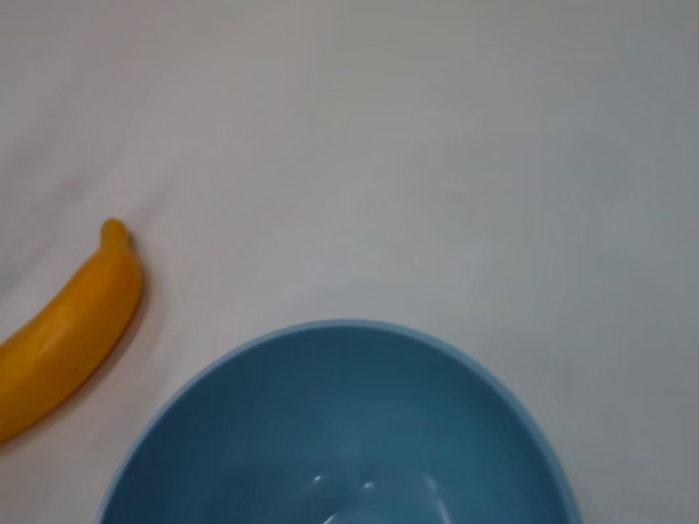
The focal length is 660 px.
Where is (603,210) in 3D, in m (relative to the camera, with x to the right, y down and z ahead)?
(0.109, -0.024, 0.294)

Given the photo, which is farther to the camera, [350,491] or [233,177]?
[233,177]

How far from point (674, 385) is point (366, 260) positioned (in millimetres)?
139

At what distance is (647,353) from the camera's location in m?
0.259

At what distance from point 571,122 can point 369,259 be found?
118 millimetres

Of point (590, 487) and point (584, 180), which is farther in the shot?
point (584, 180)

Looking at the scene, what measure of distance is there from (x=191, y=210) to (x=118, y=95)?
0.410 feet

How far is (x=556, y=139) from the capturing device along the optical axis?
0.320 meters

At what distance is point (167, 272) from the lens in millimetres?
346

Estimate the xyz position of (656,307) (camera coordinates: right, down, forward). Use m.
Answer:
(0.120, 0.018, 0.267)

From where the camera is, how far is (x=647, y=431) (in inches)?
9.62

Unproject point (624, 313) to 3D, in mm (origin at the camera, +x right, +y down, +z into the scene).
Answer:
(108, 20, 269)

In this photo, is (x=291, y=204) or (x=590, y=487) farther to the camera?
(x=291, y=204)

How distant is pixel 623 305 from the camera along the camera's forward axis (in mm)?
271

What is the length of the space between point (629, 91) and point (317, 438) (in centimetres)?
22.1

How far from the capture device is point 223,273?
1.098 ft

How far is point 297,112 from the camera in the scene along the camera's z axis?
37.8cm

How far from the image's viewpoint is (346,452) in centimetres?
25.3

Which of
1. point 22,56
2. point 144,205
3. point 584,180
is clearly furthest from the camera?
point 22,56

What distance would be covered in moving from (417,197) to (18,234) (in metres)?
0.241

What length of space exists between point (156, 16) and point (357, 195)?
241 mm

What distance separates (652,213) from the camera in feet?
0.943

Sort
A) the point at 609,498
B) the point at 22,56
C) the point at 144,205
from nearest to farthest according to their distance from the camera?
the point at 609,498
the point at 144,205
the point at 22,56
